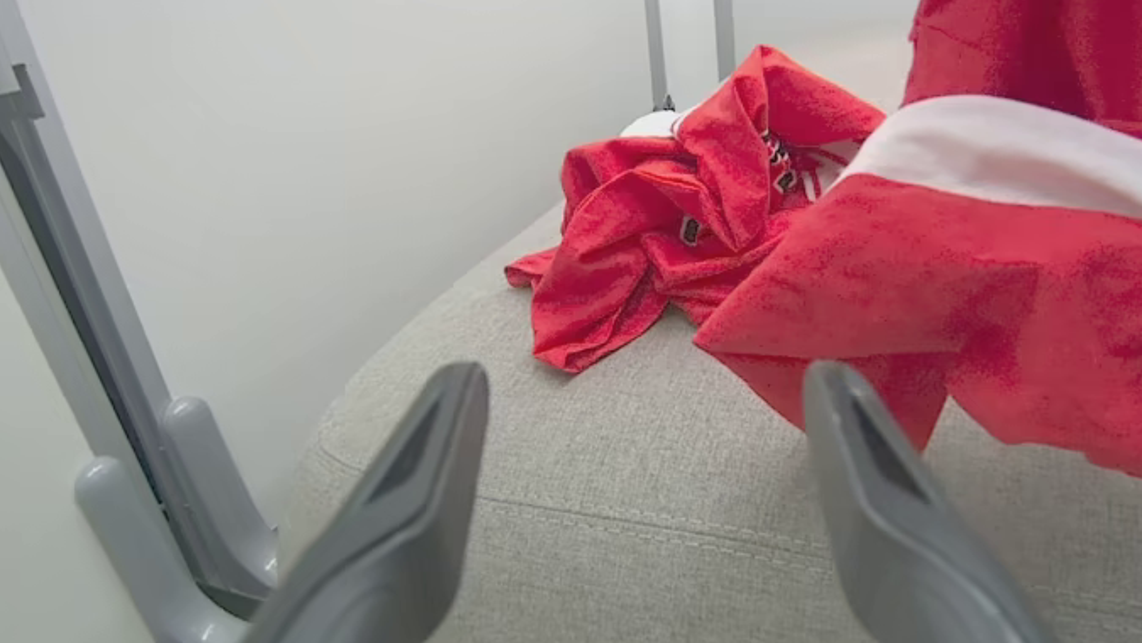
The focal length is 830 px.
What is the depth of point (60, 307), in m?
0.550
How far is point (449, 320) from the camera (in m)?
0.473
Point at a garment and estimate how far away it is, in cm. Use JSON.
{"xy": [689, 197], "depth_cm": 38.3}
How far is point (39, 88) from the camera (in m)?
0.523
